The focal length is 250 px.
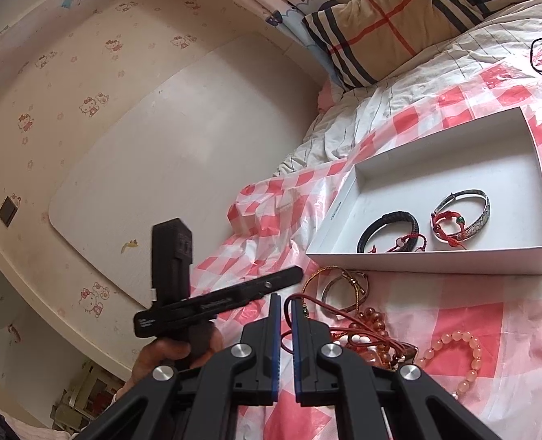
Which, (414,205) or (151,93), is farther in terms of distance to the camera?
(151,93)

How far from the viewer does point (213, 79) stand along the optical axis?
3.145ft

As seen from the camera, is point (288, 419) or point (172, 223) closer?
point (288, 419)

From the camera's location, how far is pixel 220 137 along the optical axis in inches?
36.72

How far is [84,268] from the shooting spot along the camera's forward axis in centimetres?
66.2

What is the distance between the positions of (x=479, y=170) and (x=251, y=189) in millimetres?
687

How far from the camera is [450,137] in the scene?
239 millimetres

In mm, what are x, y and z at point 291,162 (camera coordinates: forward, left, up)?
(819, -66, 191)

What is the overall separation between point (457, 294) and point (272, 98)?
1111 mm

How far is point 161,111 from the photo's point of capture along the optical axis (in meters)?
0.847

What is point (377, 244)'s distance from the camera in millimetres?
276

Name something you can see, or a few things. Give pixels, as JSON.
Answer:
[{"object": "red cord", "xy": [325, 306]}]

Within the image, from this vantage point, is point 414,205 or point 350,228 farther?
point 350,228

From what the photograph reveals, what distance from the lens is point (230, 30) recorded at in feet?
3.405

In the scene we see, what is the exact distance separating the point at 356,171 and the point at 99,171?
32.41 inches

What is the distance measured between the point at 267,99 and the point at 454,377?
1.153 metres

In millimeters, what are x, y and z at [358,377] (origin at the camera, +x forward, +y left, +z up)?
(60, -25, -46)

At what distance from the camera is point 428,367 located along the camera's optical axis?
12.8 centimetres
